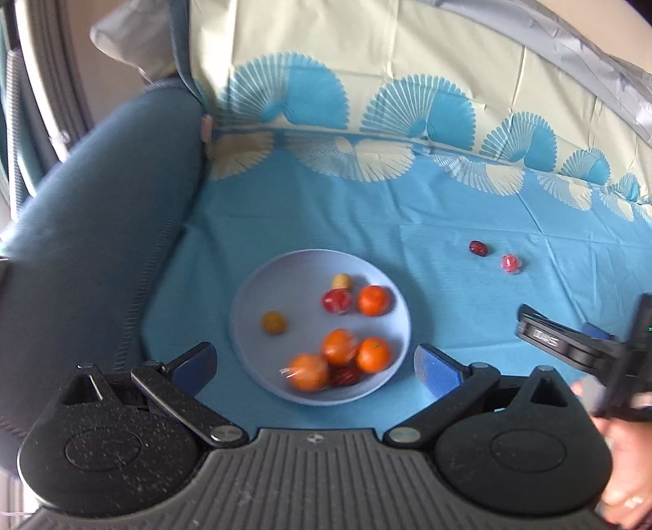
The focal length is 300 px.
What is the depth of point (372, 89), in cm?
51.9
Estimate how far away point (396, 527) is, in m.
0.035
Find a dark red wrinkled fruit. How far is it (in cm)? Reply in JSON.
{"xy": [345, 376], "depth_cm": 29.3}
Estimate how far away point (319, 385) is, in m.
0.282
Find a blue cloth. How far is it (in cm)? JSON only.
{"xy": [415, 223], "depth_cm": 47.2}
